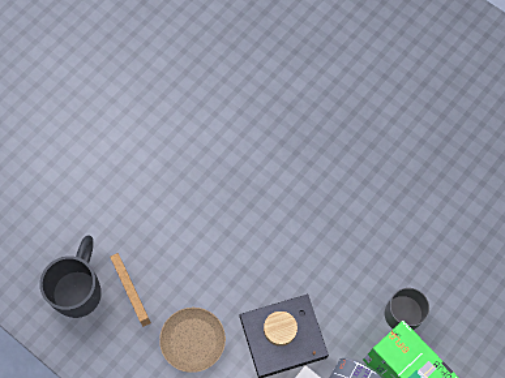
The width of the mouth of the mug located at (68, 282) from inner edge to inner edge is 6.5 centimetres.
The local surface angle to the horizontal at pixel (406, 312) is 0°.
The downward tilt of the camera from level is 68°.
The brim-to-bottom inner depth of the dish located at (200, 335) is 1.2 centimetres.
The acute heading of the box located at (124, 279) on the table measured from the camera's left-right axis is 63°.
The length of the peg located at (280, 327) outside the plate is 1.6 centimetres.
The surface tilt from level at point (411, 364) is 0°.
